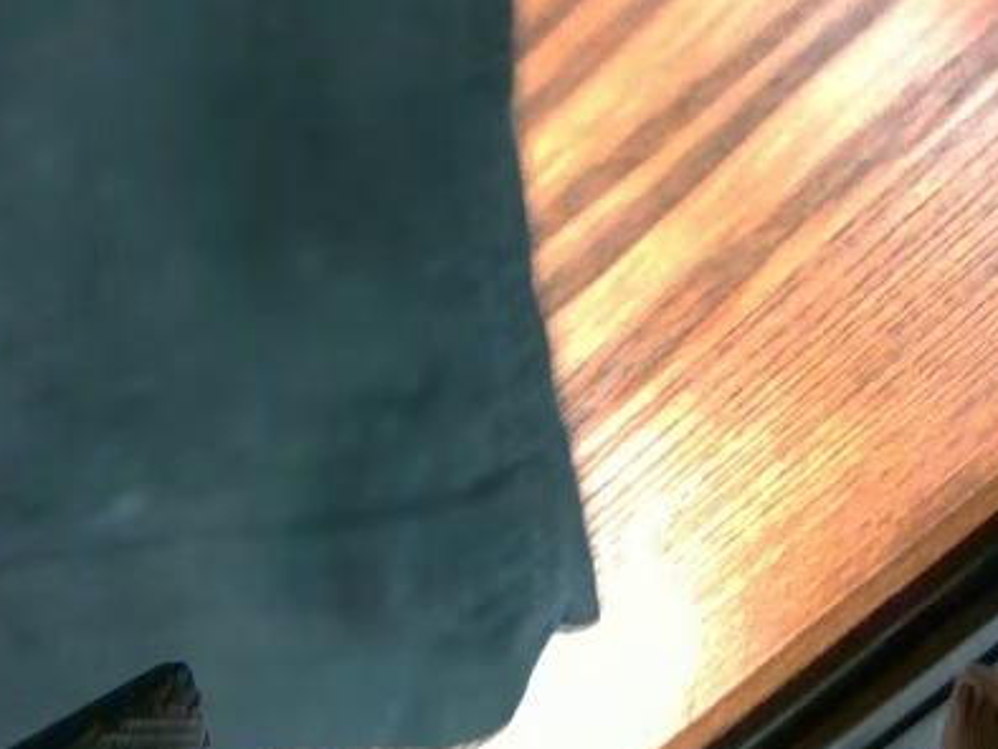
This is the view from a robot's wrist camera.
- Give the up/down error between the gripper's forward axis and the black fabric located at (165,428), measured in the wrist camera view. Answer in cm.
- A correction of 1.6 cm up.
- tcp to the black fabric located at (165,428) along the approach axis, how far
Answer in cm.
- 3.8 cm from the fingertips.
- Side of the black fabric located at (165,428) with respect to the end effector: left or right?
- My answer: left.
